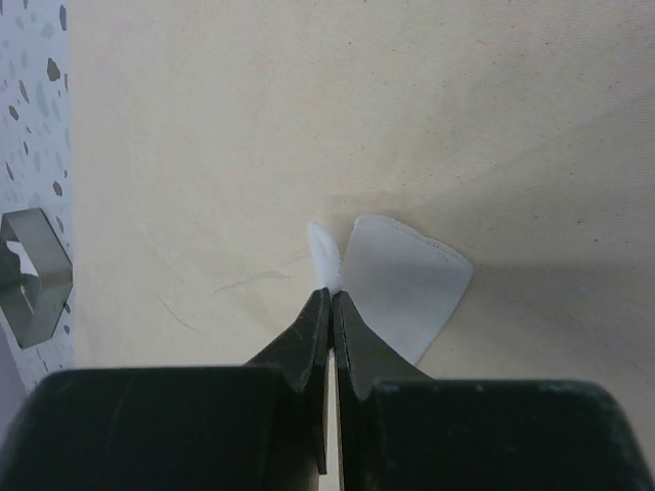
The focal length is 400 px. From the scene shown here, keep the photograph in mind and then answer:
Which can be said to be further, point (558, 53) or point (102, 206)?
point (102, 206)

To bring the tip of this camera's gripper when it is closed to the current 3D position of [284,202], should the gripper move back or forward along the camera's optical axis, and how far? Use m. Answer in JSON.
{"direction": "forward", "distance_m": 0.041}

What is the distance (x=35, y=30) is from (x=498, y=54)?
1.151 feet

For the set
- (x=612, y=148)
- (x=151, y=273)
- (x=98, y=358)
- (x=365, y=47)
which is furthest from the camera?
(x=98, y=358)

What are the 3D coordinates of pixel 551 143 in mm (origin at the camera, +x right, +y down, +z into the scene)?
(64, -32, 118)

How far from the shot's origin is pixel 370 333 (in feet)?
0.329

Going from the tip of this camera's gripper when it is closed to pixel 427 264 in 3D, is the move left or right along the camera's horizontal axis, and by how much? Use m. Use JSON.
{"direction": "right", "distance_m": 0.036}

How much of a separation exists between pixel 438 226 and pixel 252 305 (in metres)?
0.123

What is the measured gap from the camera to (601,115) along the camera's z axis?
0.109 meters

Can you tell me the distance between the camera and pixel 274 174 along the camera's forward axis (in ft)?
0.620

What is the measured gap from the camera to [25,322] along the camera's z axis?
509mm

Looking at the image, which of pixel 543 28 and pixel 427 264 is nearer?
pixel 543 28

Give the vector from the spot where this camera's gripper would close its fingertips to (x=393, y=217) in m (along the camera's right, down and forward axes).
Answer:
(0.024, -0.031, 0.008)

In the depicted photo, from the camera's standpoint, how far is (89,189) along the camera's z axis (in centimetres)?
31.5

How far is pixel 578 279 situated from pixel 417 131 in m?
0.071

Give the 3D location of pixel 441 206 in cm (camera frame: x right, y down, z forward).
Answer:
(3.8, -1.6, 14.4)

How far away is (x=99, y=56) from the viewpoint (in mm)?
252

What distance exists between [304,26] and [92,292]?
0.325 m

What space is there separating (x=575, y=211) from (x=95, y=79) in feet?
0.950

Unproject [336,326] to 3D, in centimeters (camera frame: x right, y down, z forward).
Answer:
(0.0, 2.0, 10.8)

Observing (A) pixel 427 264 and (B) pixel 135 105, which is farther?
(B) pixel 135 105

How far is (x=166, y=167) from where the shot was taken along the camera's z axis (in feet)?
0.790

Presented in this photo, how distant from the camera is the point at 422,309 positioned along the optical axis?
160mm

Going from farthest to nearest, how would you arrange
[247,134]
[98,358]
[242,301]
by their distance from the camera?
[98,358] → [242,301] → [247,134]

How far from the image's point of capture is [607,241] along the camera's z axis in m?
0.116

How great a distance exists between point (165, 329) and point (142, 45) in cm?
19.2

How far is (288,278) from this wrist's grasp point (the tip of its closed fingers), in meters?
0.058
